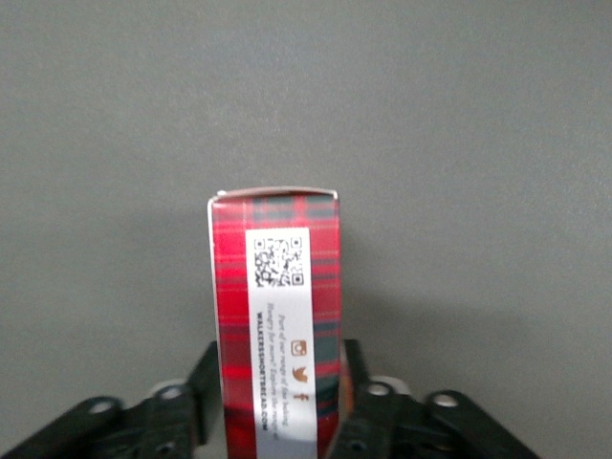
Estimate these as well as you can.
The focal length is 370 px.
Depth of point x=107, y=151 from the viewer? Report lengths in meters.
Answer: 0.209 meters
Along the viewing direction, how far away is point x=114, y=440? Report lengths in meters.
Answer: 0.102 meters
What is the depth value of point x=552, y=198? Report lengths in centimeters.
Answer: 21.1 centimeters
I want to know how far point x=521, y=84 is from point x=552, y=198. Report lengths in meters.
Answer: 0.067 meters
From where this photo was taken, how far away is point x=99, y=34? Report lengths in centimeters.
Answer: 20.5 centimeters
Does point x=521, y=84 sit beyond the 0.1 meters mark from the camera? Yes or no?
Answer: yes
